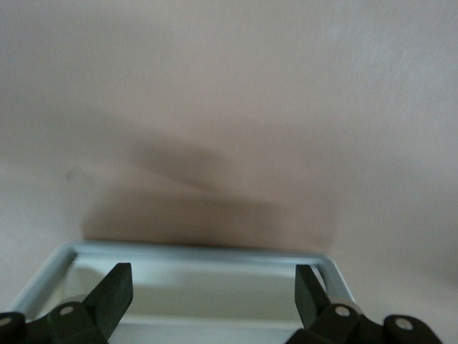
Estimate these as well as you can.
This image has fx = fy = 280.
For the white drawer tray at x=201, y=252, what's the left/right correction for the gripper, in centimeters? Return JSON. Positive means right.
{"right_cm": -2.1}
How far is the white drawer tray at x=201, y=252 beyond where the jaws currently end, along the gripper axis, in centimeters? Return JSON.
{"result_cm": 12.2}
